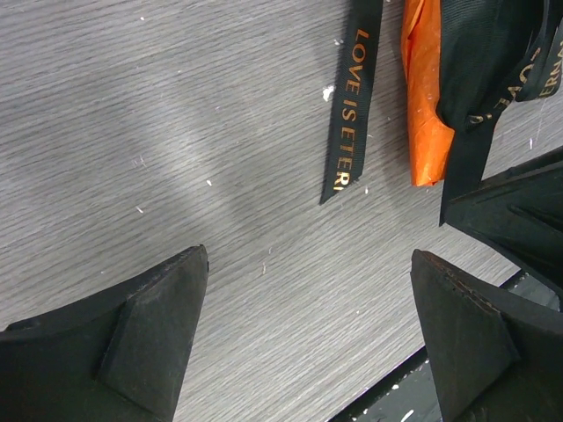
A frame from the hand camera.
From the camera's view, if the gripper moved a little leftward, would the space between it and the crinkled orange paper cone get larger or smaller?

Larger

Would telling the robot to swing its gripper leftward in the camera frame send it toward it or away from it, with respect to the crinkled orange paper cone?

Away from it

